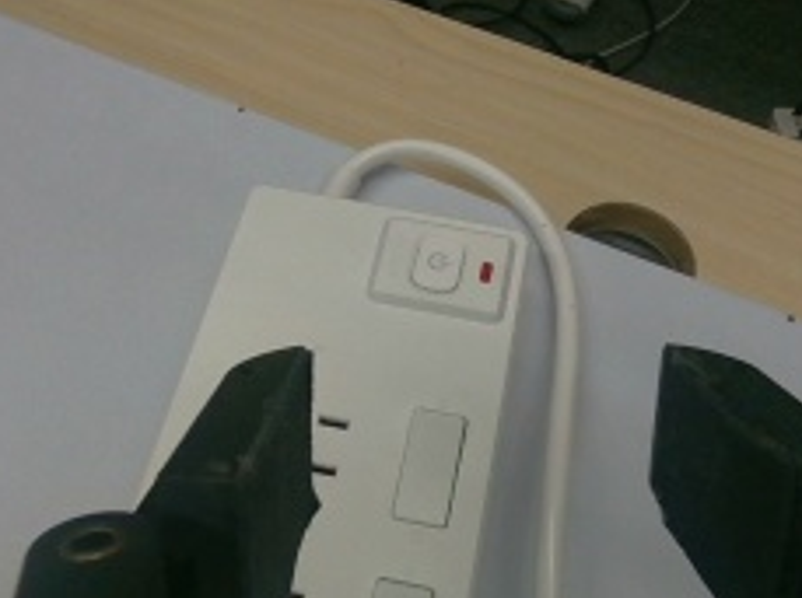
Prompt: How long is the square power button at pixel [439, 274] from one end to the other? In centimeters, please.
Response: 3.8

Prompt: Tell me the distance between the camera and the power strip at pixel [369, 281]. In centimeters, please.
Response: 21.4

